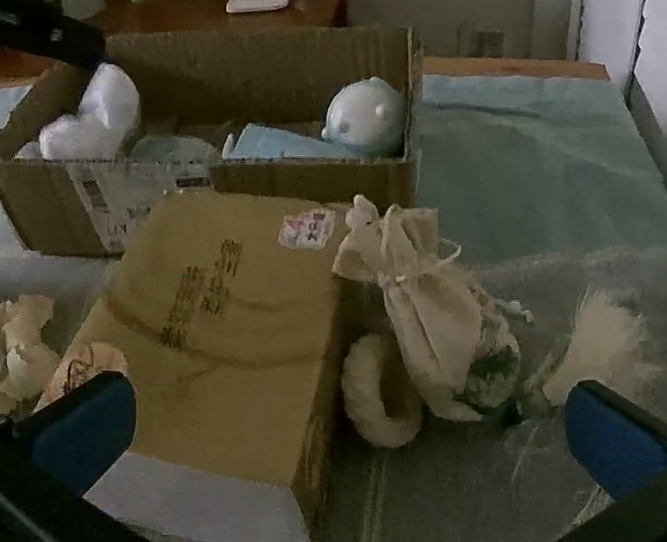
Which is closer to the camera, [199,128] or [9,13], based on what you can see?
[9,13]

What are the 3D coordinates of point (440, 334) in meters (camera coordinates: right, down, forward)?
(0.035, 0.021, 0.216)

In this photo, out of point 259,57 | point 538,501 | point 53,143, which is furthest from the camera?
point 259,57

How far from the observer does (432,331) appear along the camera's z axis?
0.217 m

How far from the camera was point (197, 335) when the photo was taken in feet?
0.737

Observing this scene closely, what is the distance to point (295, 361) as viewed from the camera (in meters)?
0.215

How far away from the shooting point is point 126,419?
12.8 centimetres

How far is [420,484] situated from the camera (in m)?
0.240

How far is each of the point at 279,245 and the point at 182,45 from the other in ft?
0.675

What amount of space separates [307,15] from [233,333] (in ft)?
1.962

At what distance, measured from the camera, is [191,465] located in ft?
0.624

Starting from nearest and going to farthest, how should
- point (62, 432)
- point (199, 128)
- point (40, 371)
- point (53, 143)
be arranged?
point (62, 432), point (40, 371), point (53, 143), point (199, 128)

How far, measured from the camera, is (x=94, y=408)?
0.116 meters

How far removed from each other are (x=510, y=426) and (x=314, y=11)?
24.62 inches

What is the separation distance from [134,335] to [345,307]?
2.98 inches

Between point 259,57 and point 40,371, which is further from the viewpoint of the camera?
point 259,57

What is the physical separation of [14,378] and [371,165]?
0.184 meters

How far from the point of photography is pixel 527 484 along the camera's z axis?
9.13 inches

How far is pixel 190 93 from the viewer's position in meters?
0.416

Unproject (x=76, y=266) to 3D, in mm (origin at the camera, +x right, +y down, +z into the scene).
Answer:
(-141, -1, 349)

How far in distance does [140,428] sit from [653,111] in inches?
15.86

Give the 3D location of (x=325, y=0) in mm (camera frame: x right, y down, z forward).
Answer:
(-11, -332, 778)

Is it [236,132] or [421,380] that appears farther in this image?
[236,132]
